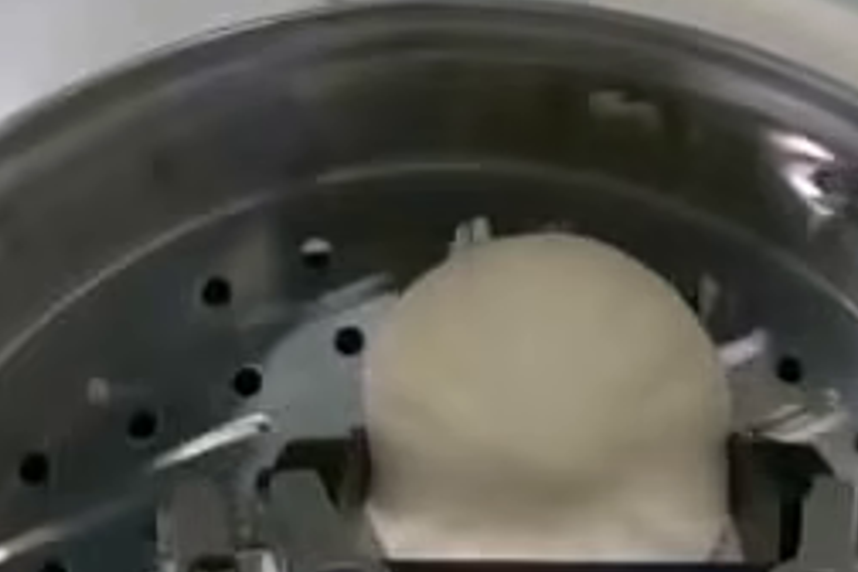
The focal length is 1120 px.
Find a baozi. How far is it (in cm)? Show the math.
Location: (543, 389)
Edges: (362, 391), (730, 391)
Size in pixels = 730 − 362 = 368 px
Actual size ≈ 7.6 cm
Distance = focal length × actual size / size in pixels = 1120 × 7.6 / 368 = 23.1 cm
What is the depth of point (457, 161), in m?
0.269
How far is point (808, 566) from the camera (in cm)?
15.7
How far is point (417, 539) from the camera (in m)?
0.224
